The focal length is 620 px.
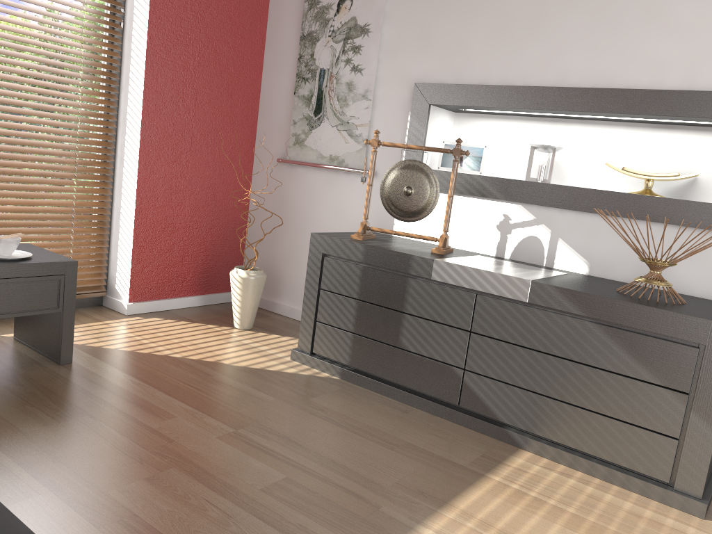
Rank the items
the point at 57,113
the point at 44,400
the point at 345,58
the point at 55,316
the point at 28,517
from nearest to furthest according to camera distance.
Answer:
the point at 28,517 → the point at 44,400 → the point at 55,316 → the point at 57,113 → the point at 345,58

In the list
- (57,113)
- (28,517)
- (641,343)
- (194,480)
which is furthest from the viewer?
(57,113)

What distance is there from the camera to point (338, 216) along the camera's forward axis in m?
3.42

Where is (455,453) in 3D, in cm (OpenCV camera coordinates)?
(34, 64, 212)

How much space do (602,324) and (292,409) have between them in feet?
3.77

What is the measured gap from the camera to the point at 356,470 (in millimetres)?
1918

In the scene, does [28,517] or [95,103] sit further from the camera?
[95,103]

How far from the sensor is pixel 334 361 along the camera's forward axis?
9.13ft

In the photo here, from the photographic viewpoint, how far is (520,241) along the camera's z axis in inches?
110

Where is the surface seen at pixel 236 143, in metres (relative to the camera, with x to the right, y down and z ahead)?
(-0.71, -0.73, 3.65)

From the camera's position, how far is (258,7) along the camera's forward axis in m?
3.59

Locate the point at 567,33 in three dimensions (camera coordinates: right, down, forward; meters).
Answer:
(0.90, -0.99, 2.62)

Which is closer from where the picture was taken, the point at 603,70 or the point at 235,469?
the point at 235,469

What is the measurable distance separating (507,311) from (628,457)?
620 mm

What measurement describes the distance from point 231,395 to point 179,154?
1557mm

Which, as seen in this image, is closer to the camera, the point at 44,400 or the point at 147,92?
the point at 44,400

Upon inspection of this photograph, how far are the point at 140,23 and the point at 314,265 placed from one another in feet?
5.03

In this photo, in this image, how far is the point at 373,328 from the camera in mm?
2623

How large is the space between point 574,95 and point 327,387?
5.29 feet

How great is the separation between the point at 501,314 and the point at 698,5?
1390mm

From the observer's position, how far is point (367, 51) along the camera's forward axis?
322 cm

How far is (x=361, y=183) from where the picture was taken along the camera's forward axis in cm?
331

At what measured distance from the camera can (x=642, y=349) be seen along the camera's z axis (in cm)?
199
